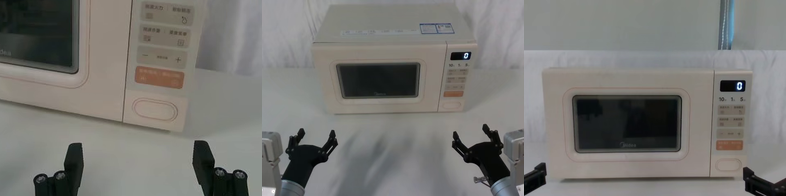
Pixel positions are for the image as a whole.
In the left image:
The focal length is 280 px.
Question: In the real world, how long is the plain oval button at <154, 108>? Give it in centimetres.
Answer: Around 6 cm.

